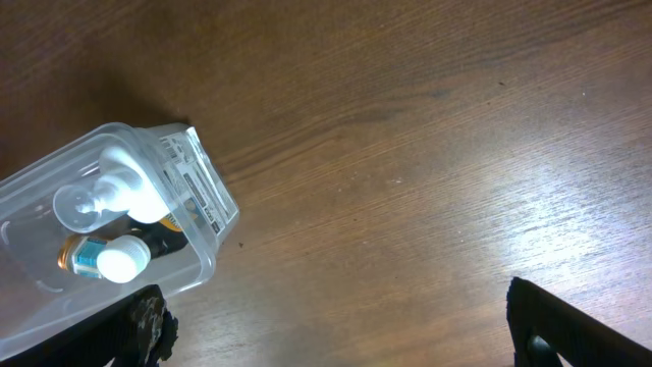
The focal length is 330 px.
How far off is the white bottle at x=92, y=202 from the hand's fingertips (mm)?
Answer: 170 millimetres
